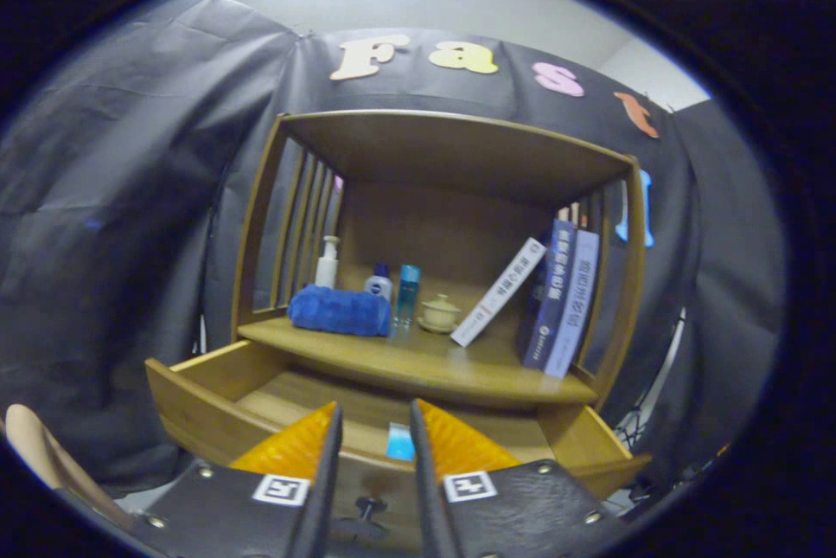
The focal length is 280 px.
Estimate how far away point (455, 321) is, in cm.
56.3
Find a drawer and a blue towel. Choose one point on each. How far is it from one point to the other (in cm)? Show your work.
Drawer: at (243, 373), depth ≈ 38.3 cm
Blue towel: at (331, 310), depth ≈ 44.5 cm
Gap across the image ≈ 17.1 cm
Depth gap = 44.5 − 38.3 = 6.2 cm
Distance = √(gap across the image² + depth gap²) = √(17.1² + 6.2²) = 18.2 cm
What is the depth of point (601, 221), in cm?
34.7
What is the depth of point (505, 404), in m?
0.45
